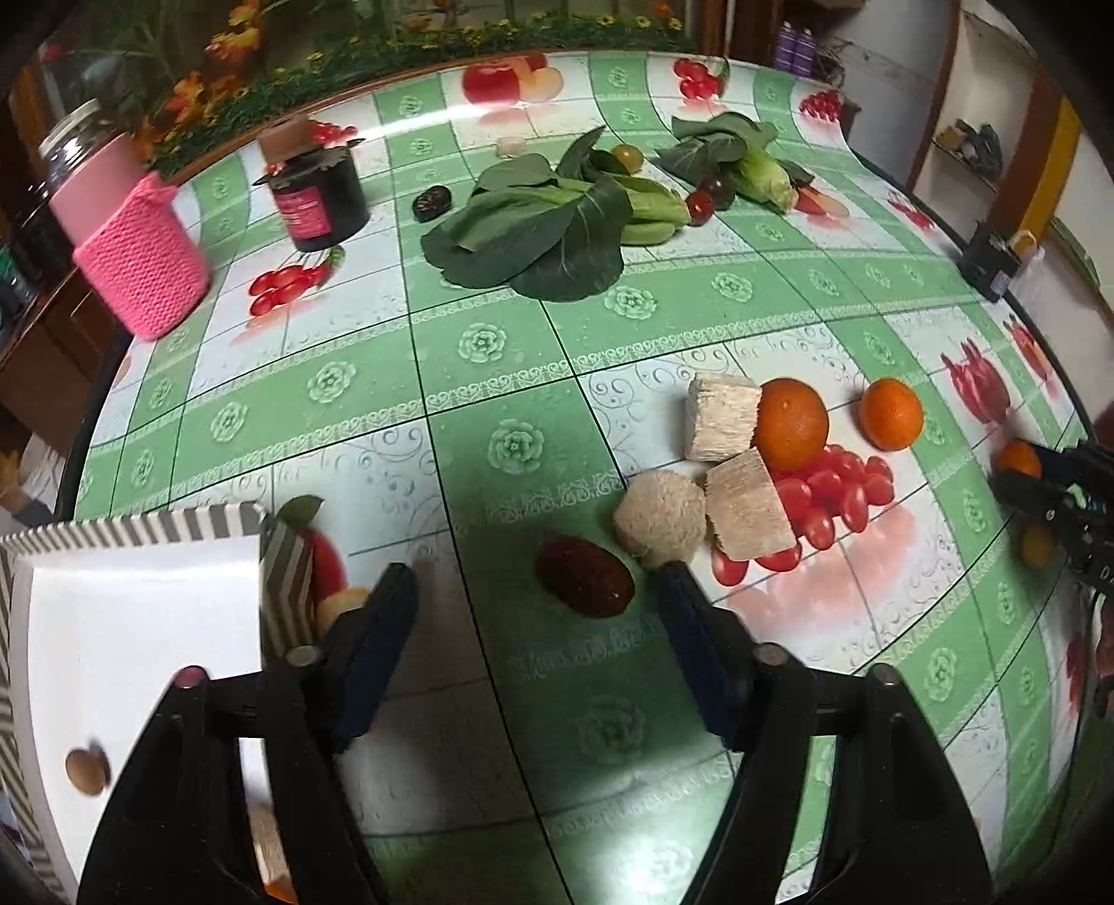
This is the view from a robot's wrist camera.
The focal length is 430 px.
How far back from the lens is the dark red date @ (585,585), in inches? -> 4.4
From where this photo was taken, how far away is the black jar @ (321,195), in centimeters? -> 19.7
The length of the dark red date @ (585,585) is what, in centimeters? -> 2.9
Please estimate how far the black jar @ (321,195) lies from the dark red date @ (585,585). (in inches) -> 9.9
